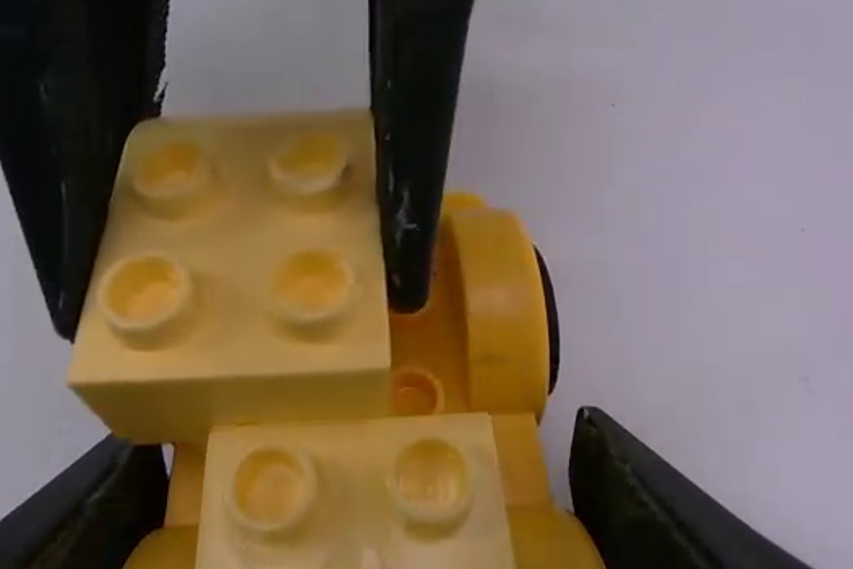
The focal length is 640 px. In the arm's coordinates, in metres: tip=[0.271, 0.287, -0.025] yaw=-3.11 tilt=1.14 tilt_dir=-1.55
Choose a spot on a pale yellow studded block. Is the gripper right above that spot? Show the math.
Pale yellow studded block: pixel (355, 517)
Where the gripper would land: (371, 448)
Offset right in the picture: about -0.002 m
Offset up in the picture: about -0.016 m
Picture right, in the arm's axes = (cos(yaw), sin(yaw)) = (cos(-3.11), sin(-3.11)) = (-1.000, -0.032)
Picture up, in the arm's axes = (-sin(yaw), cos(yaw)) = (0.032, -1.000)
Move = offset right * picture right + offset up * picture up = -0.002 * (-1.000, -0.032) + (-0.016) * (0.032, -1.000) = (0.001, 0.016) m
Goal = tip + move = (0.271, 0.287) + (0.001, 0.016) = (0.272, 0.303) m
Distance to move = sqrt(0.001^2 + 0.016^2) = 0.016 m
Lined up (within 0.02 m)? 0.016 < 0.02, so yes
